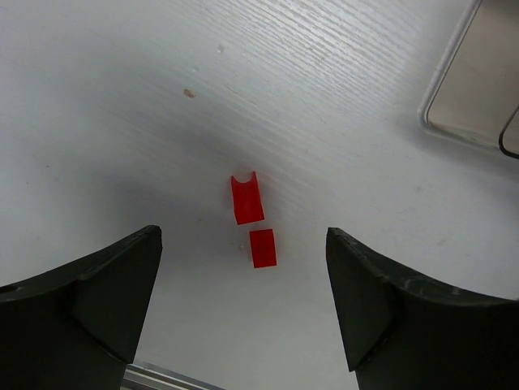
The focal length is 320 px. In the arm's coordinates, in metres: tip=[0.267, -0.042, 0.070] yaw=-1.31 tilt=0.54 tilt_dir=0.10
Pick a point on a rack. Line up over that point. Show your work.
Rack: at (474, 88)
Where the gripper would land: (237, 199)
Offset right in the picture ≈ 0.142 m
Offset up in the picture ≈ 0.063 m
Picture right, in the arm's axes = (cos(yaw), sin(yaw)) = (cos(-1.31), sin(-1.31)) = (0.258, -0.966)
Picture up, in the arm's axes = (-sin(yaw), cos(yaw)) = (0.966, 0.258)
Move = offset right × picture right + offset up × picture up = 0.142 × (0.258, -0.966) + 0.063 × (0.966, 0.258) = (0.097, -0.121) m
New position = tip + move = (0.267, -0.042) + (0.097, -0.121) = (0.364, -0.163) m
Distance to move = √(0.097² + (-0.121)²) = 0.155 m
Lined up before moving (within 0.02 m)? 0.155 ≥ 0.02, so no
